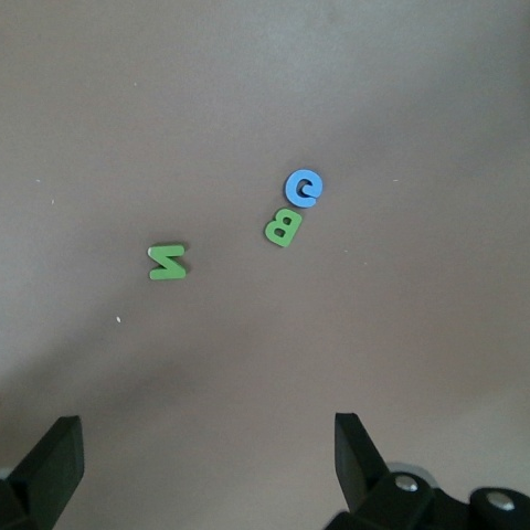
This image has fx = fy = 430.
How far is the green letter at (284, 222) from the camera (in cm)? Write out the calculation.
Physical size ≈ 3.0 cm
Edge pixels: (274, 242), (291, 211)
Size in pixels = √((291 - 274)² + (242 - 211)²) = 35 px
Distance = focal length × physical size / size in pixels = 430 × 3.0 / 35 = 36.9 cm
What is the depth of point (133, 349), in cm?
39.8
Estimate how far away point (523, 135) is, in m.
0.370
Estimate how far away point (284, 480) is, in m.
0.448
